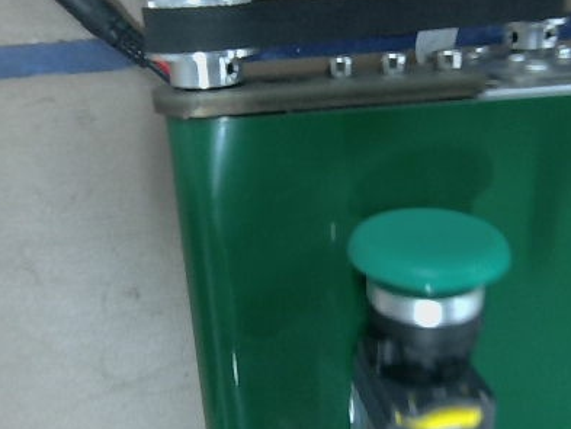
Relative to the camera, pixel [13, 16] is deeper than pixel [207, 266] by 3.8 centimetres.
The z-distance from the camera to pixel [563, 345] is 20.2 centimetres.
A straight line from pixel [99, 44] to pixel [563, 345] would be 17.4 centimetres long.
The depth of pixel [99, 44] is 22.2 centimetres.
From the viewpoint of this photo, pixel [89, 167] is 23.5 centimetres away.
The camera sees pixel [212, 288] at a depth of 18.0 centimetres.
